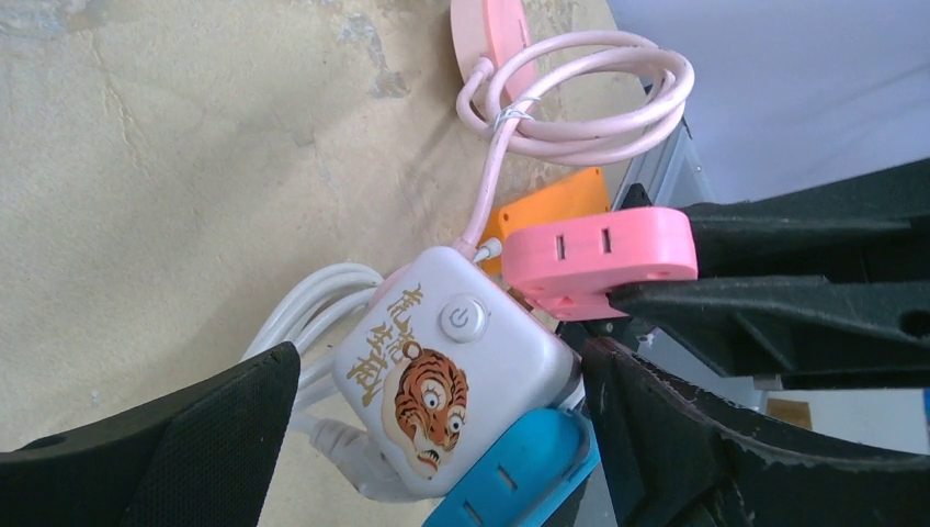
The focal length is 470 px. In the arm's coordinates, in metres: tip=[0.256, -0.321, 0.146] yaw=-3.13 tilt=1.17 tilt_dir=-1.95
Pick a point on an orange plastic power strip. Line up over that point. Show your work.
Orange plastic power strip: pixel (573, 198)
Spot straight below the gripper: (446, 344)
Offset right in the image ≈ 0.245 m
Offset up in the image ≈ 0.134 m
Image right, in the arm's axes = (cos(yaw), sin(yaw)) = (cos(-3.13), sin(-3.13)) = (-1.000, -0.012)
Image up, in the arm's axes = (-sin(yaw), cos(yaw)) = (0.012, -1.000)
Move = offset right · image right + offset up · image up = 0.245 · (-1.000, -0.012) + 0.134 · (0.012, -1.000) = (-0.243, -0.137) m
New position = tip + move = (0.256, -0.321) + (-0.243, -0.137) = (0.013, -0.458) m
Distance to move = √((-0.243)² + (-0.137)²) = 0.279 m
Lined up before moving (within 0.02 m)? 0.279 ≥ 0.02, so no
